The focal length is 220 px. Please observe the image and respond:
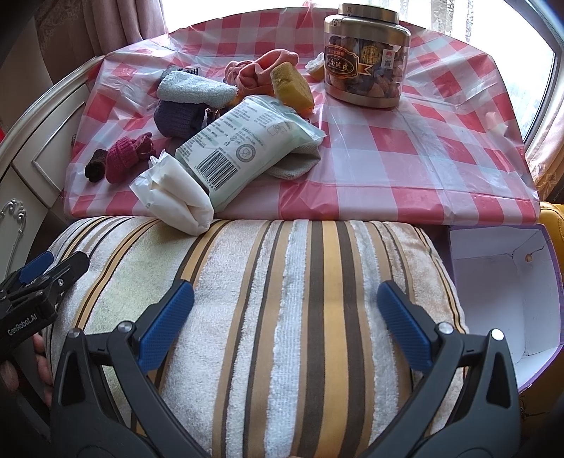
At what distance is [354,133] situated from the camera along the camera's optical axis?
0.818 ft

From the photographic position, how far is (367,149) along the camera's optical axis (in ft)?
0.758

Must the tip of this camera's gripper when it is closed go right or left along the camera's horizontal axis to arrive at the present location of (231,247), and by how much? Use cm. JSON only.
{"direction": "left", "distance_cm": 3.5}

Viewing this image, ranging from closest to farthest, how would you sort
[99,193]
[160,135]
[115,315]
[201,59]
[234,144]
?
[115,315] → [234,144] → [99,193] → [160,135] → [201,59]

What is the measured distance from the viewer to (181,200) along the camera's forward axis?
0.136 metres

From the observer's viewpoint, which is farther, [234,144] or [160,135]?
[160,135]

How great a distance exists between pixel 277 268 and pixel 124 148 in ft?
0.842

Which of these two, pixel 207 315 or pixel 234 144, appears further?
pixel 234 144

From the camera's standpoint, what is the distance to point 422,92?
344mm

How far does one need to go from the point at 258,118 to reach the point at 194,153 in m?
0.067

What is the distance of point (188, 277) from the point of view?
0.117 meters

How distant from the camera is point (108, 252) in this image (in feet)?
0.426

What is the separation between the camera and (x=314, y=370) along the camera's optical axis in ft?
0.240

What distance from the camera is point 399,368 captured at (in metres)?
0.069

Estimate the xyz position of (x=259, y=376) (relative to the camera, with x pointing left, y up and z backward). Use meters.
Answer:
(0.011, -0.065, -0.073)

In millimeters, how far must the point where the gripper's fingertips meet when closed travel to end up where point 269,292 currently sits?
26

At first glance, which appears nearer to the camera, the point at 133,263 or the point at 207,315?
the point at 207,315

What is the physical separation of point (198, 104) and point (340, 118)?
0.192 meters

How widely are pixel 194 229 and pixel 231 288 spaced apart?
5.8 centimetres

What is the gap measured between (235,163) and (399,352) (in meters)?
0.171

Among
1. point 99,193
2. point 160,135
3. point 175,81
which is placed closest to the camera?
point 175,81

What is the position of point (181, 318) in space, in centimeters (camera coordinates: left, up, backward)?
(5.0, -4.8, -8.8)

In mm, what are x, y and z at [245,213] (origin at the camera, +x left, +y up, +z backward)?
(36, 5, -192)

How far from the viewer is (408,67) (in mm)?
378

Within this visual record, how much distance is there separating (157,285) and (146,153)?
8.74 inches

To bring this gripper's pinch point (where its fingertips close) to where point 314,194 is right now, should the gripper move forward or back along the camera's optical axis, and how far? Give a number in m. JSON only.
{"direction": "forward", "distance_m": 0.068}

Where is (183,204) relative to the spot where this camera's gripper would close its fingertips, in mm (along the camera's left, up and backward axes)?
(70, 47, -8)
